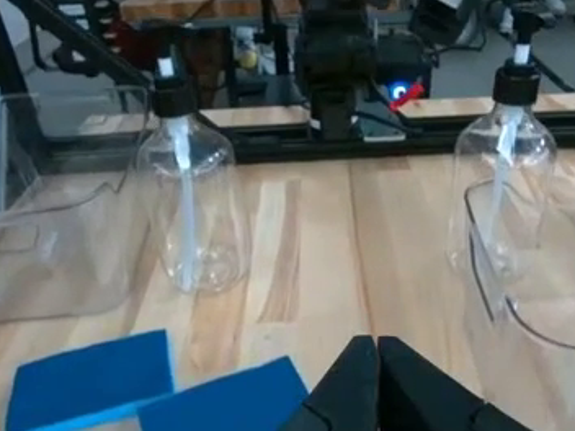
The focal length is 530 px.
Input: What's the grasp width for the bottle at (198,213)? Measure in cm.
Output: ~6.1 cm
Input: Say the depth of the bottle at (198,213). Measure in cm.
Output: ~41.0 cm
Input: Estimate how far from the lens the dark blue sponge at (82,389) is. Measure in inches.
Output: ~14.0 in
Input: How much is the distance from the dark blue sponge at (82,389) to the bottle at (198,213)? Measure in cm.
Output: ~15.1 cm
